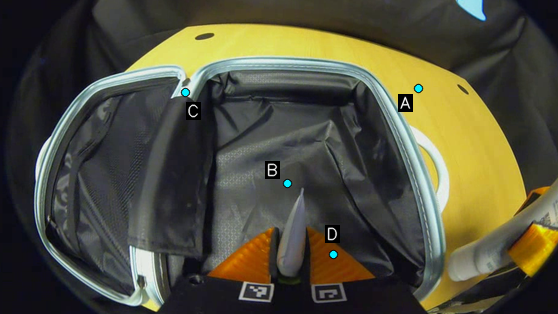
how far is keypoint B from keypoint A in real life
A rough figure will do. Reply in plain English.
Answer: It's about 42 cm.
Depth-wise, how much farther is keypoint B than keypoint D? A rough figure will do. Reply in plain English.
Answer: Depth difference is 10 cm.
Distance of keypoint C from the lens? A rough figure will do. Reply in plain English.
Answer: Looks like 18 cm.
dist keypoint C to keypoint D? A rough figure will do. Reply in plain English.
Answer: About 21 cm.
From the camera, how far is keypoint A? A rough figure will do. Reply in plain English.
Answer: Close to 36 cm.
